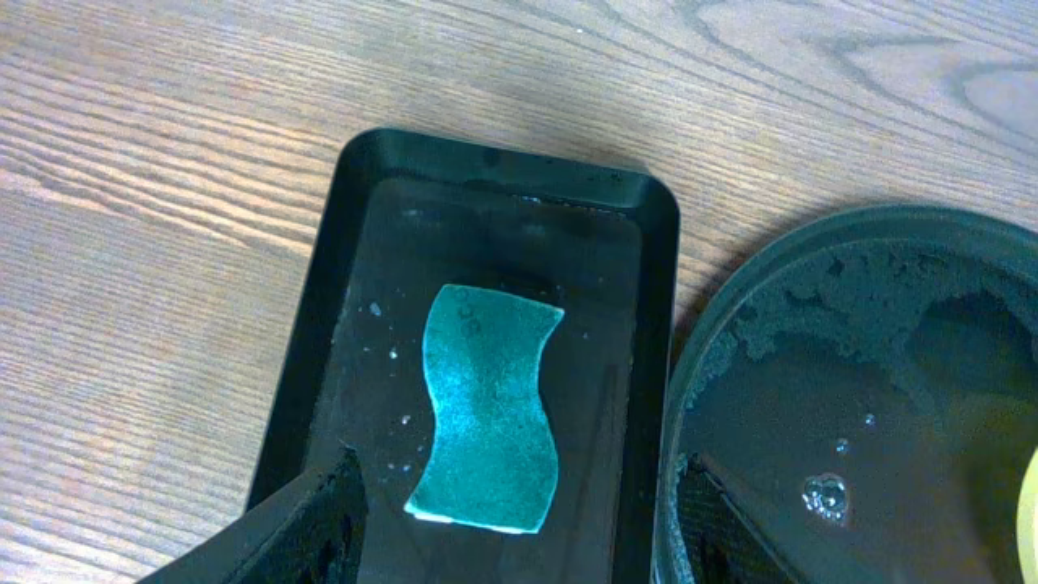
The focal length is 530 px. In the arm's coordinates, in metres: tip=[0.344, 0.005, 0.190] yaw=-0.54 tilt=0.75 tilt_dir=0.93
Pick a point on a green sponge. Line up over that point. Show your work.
Green sponge: pixel (488, 480)
Going straight down, the gripper lands at: (485, 459)
Offset right in the picture ~ 0.002 m
Offset up in the picture ~ -0.011 m
Picture right, in the arm's axes = (cos(yaw), sin(yaw)) = (cos(-0.54), sin(-0.54)) = (0.858, -0.514)
Picture up, in the arm's axes = (-sin(yaw), cos(yaw)) = (0.514, 0.858)
Move = offset right * picture right + offset up * picture up = 0.002 * (0.858, -0.514) + (-0.011) * (0.514, 0.858) = (-0.004, -0.010) m
New position = tip + move = (0.344, 0.005) + (-0.004, -0.010) = (0.340, -0.005) m
Length of the move = sqrt((-0.004)**2 + (-0.010)**2) = 0.011 m
Lined up before the move (within 0.02 m)? 0.011 < 0.02, so yes
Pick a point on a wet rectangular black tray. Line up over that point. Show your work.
Wet rectangular black tray: pixel (542, 227)
Going straight down, the gripper lands at: (485, 459)
Offset right in the picture ~ 0.031 m
Offset up in the picture ~ 0.133 m
Picture right, in the arm's axes = (cos(yaw), sin(yaw)) = (cos(-0.54), sin(-0.54)) = (0.858, -0.514)
Picture up, in the arm's axes = (-sin(yaw), cos(yaw)) = (0.514, 0.858)
Move = offset right * picture right + offset up * picture up = 0.031 * (0.858, -0.514) + 0.133 * (0.514, 0.858) = (0.095, 0.098) m
New position = tip + move = (0.344, 0.005) + (0.095, 0.098) = (0.439, 0.103) m
Length of the move = sqrt(0.095**2 + 0.098**2) = 0.136 m
Lined up before the move (within 0.02 m)? 0.136 >= 0.02, so no
